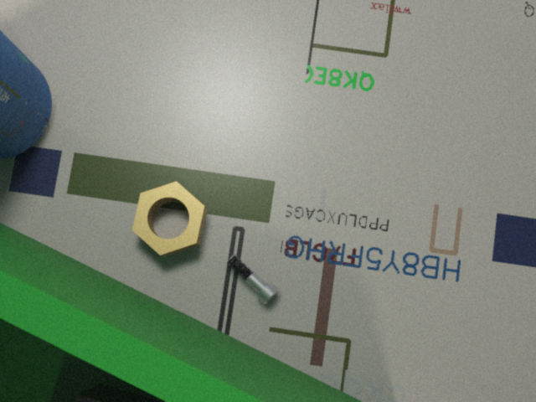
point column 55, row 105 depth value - 468 millimetres
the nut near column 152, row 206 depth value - 441 millimetres
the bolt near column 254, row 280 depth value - 443 millimetres
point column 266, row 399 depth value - 239 millimetres
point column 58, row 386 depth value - 442 millimetres
